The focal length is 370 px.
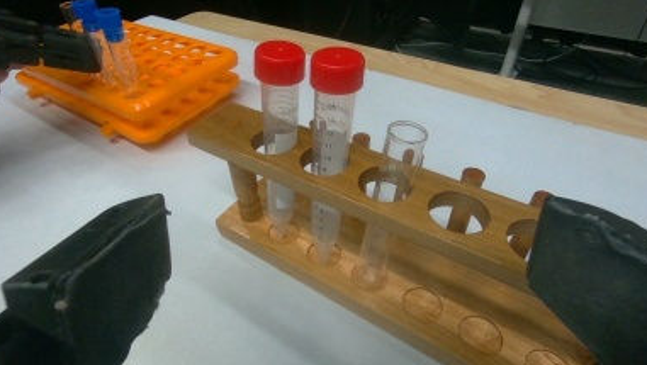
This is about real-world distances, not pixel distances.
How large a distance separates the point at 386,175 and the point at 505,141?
0.21 m

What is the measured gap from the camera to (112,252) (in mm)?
62

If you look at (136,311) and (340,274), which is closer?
(136,311)

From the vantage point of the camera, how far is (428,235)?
136mm

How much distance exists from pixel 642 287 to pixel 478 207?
0.09 metres

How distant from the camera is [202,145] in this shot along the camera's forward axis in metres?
0.19

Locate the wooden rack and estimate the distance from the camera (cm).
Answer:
(223,133), 18.7 cm

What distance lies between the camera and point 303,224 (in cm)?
23.3

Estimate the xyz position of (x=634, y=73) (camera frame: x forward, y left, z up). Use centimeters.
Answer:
(161.7, -132.0, 46.2)

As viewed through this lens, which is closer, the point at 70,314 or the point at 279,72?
the point at 70,314

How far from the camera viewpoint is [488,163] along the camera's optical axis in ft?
0.96

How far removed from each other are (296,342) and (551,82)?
70.55 inches

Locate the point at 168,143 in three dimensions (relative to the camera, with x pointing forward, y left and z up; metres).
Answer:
(0.327, 0.139, 0.035)

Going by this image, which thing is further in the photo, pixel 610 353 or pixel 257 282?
pixel 257 282

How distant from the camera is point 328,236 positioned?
0.19 m

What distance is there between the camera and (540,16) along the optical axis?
1444mm

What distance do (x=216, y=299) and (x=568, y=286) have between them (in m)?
0.18

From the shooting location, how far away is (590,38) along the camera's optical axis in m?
1.75
